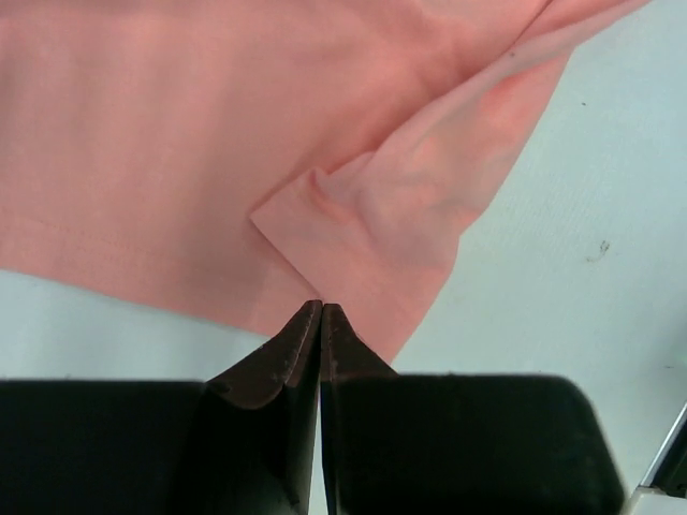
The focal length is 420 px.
Which one is closer to the lens, the spot at column 325, row 77 or the spot at column 465, row 303, in this image? Answer in JSON. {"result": "spot at column 325, row 77"}
nearer the camera? the spot at column 522, row 475 or the spot at column 556, row 19
Answer in JSON. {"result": "spot at column 522, row 475"}
Is the spot at column 684, row 182 less than 0.6 metres out from the lens? Answer in JSON. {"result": true}
